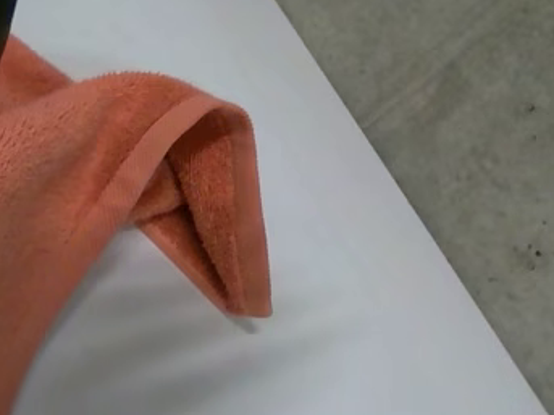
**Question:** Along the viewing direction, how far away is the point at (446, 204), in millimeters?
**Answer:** Approximately 639 mm

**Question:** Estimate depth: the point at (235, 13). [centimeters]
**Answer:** Approximately 64.1 cm

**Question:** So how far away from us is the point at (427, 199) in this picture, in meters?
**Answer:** Approximately 0.650 m

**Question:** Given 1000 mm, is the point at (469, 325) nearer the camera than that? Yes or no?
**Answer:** Yes

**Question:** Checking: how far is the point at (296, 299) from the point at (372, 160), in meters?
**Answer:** Approximately 0.290 m

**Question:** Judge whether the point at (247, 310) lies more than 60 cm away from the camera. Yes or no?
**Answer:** No

